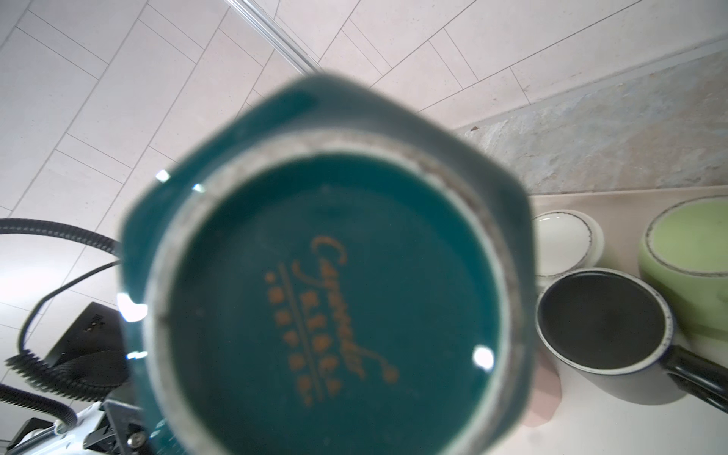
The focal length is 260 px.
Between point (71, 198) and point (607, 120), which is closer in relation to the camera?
point (607, 120)

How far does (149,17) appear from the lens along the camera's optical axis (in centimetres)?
55.7

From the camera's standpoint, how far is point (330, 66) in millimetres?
676

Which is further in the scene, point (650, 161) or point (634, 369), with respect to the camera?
point (650, 161)

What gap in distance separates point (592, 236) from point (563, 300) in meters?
0.07

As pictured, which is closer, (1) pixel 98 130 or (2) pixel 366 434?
(2) pixel 366 434

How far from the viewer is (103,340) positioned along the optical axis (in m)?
0.20

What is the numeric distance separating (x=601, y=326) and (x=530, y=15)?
16.99 inches

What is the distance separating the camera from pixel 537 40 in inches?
15.90

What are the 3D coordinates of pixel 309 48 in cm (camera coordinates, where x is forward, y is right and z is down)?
(65.6, -10.6, -47.4)

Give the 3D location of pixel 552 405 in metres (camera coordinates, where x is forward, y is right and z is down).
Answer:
(0.267, 0.214, 0.157)

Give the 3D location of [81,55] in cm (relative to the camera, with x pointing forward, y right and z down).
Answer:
(52.1, -54.6, -36.5)

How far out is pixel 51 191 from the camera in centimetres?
52.5

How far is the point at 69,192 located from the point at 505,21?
877 mm

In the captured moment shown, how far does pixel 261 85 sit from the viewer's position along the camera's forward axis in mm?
665

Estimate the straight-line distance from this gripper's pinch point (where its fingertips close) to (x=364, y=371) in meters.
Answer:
0.04

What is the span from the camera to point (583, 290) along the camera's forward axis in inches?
8.29

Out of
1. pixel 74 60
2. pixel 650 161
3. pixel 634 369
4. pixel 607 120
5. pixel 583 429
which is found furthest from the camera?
pixel 74 60

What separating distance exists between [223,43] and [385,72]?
399mm

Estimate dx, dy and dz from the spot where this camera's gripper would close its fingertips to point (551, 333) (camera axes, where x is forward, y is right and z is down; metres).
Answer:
(0.121, 0.171, 0.019)

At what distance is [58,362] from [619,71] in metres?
0.71

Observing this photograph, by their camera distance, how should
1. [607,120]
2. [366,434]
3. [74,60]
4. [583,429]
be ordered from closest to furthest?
1. [366,434]
2. [583,429]
3. [607,120]
4. [74,60]

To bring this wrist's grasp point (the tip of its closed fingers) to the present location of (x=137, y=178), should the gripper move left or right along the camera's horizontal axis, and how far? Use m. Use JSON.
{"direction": "left", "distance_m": 0.484}

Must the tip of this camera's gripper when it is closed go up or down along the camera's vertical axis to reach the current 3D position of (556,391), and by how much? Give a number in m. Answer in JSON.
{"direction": "down", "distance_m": 0.093}

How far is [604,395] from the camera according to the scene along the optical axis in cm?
24.2

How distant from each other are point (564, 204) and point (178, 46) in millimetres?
813

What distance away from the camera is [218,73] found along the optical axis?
0.62m
